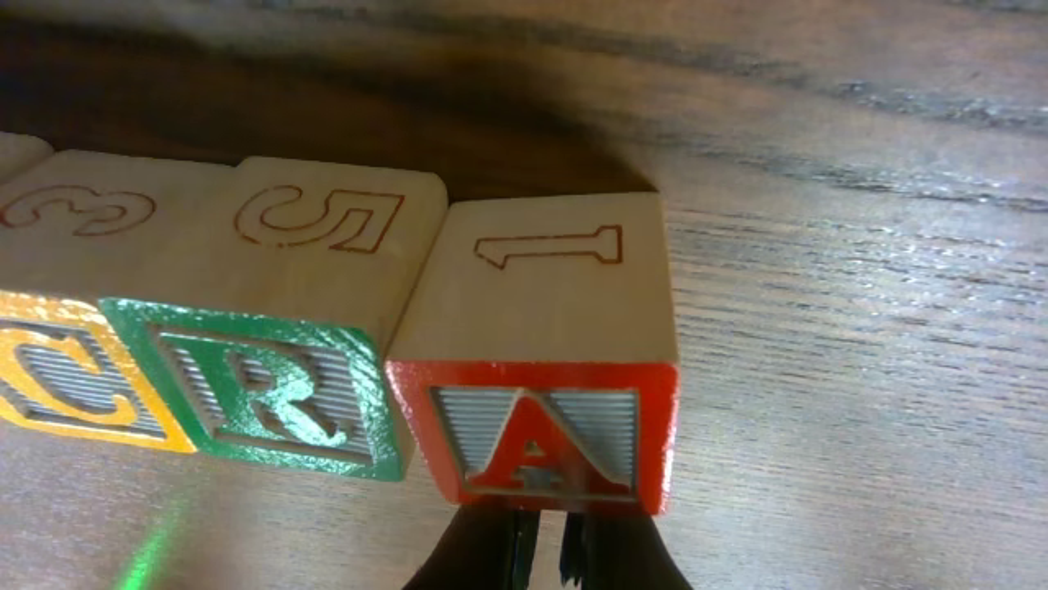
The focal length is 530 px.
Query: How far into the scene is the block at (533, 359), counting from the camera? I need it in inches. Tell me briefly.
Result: In this image, the depth of the block at (533, 359) is roughly 2.1 in.
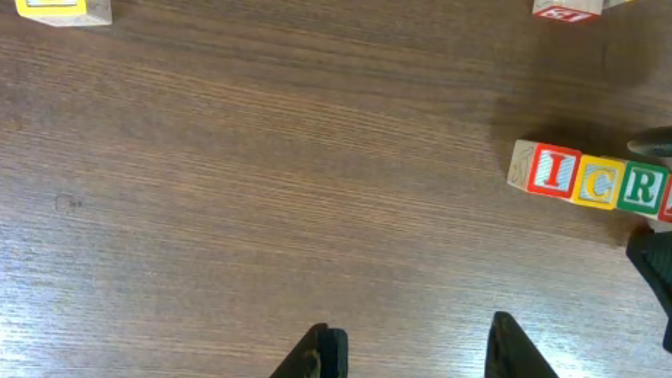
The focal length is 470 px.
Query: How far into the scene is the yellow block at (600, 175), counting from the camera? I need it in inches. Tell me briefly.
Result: In this image, the depth of the yellow block at (600, 175) is roughly 11.1 in.
